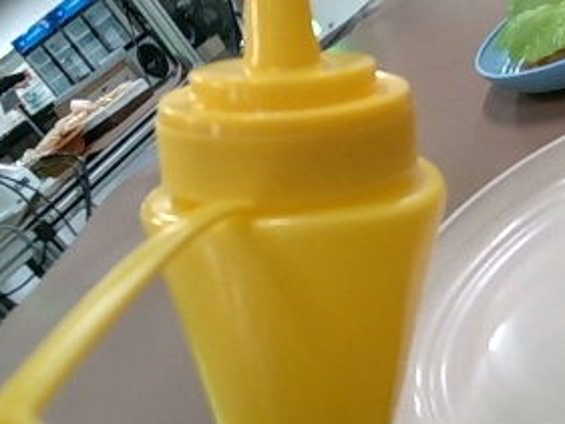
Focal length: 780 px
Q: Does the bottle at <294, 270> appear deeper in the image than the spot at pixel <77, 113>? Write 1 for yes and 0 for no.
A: 0
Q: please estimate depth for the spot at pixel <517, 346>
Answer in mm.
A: approx. 274mm
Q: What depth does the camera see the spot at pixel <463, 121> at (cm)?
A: approx. 51.8cm
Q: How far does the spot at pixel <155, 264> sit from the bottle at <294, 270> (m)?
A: approx. 0.017m
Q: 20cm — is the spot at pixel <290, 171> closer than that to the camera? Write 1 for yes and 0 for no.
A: 1
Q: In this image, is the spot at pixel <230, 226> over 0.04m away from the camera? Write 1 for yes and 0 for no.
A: 1
